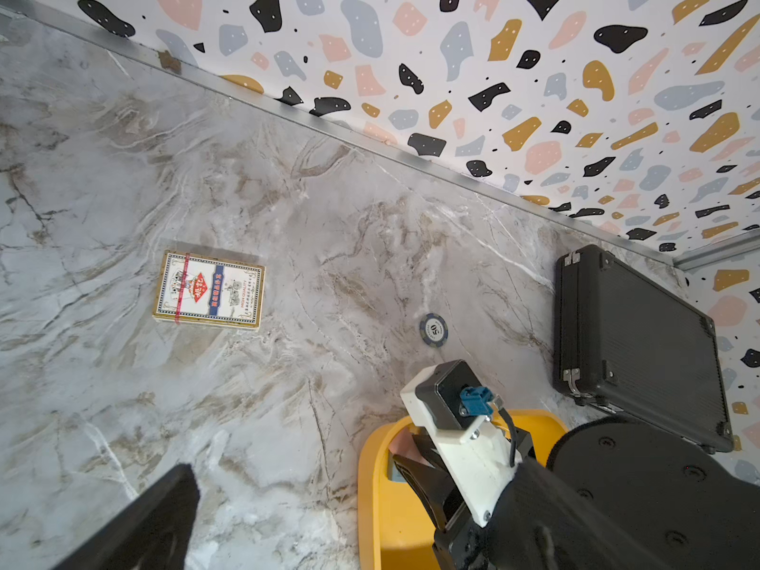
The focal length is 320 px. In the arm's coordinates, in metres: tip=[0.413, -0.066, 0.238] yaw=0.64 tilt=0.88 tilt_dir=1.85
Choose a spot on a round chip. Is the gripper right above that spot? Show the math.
Round chip: at (432, 327)
Going straight down, the gripper lands at: (260, 436)
Error right in the image ≈ 0.192 m
Error up in the image ≈ 0.111 m
Image right, in the arm's axes = (cos(yaw), sin(yaw)) = (cos(0.64), sin(0.64)) = (0.802, 0.597)
Image up, in the arm's axes = (-sin(yaw), cos(yaw)) = (-0.597, 0.802)
Move = error right × image right + error up × image up = 0.192 × (0.802, 0.597) + 0.111 × (-0.597, 0.802) = (0.088, 0.204) m
New position = tip + move = (0.413, -0.066) + (0.088, 0.204) = (0.501, 0.138) m
Length of the move = √(0.088² + 0.204²) = 0.222 m
Lined up (within 0.02 m)? 0.222 ≥ 0.02, so no
